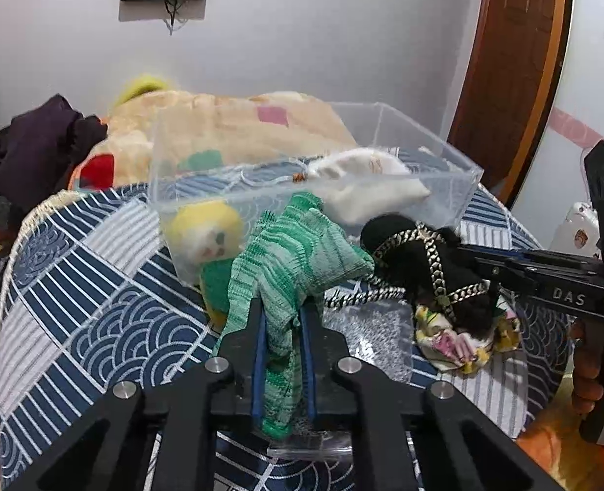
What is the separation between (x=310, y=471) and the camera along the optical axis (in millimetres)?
121

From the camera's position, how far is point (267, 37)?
1.26 metres

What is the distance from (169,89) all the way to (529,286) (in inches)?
61.50

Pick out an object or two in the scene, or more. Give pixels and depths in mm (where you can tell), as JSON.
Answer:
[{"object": "clear plastic box", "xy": [456, 160]}, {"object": "yellow plush", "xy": [206, 233], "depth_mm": 171}, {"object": "beige quilt", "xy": [226, 120], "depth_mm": 280}, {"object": "white pouch", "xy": [368, 189], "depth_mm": 192}, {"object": "green knitted cloth", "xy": [294, 253], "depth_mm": 121}, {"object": "silvery bag", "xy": [383, 336], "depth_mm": 163}]

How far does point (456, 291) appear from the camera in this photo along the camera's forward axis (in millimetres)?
167

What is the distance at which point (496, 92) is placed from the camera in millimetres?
1603

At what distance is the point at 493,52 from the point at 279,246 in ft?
7.85

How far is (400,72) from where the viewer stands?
5.552ft

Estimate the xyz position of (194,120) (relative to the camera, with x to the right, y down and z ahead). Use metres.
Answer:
(-0.104, -0.122, 0.264)

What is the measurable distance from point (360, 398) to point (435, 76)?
236.8 cm

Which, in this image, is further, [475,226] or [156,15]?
[156,15]

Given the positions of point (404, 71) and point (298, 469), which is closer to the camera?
point (298, 469)

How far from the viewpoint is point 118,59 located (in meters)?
1.01

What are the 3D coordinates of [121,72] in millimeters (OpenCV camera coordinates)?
(-851, -815, 1066)

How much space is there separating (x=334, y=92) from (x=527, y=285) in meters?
1.76

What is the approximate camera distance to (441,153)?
0.26m

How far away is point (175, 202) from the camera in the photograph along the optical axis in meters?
0.15

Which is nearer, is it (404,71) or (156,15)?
(156,15)
